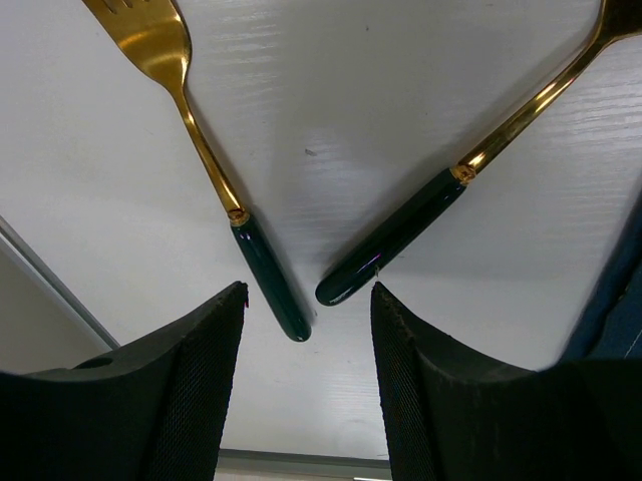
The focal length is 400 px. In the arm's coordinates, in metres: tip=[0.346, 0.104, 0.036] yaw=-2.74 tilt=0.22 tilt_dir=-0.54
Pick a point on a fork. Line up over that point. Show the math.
Fork: at (200, 150)
Spot straight below the gripper: (314, 246)
Offset right in the image ≈ -0.040 m
Offset up in the image ≈ 0.045 m
Image right, in the arm's axes = (cos(yaw), sin(yaw)) = (cos(-2.74), sin(-2.74)) = (-0.920, -0.391)
Image up, in the arm's axes = (-sin(yaw), cos(yaw)) = (0.391, -0.920)
Move = offset right × image right + offset up × image up = -0.040 × (-0.920, -0.391) + 0.045 × (0.391, -0.920) = (0.054, -0.026) m
Goal = tip + move = (0.346, 0.104) + (0.054, -0.026) = (0.400, 0.078) m
Distance to move = √(0.054² + (-0.026)²) = 0.060 m
Lined up already (within 0.02 m)? 0.060 ≥ 0.02, so no
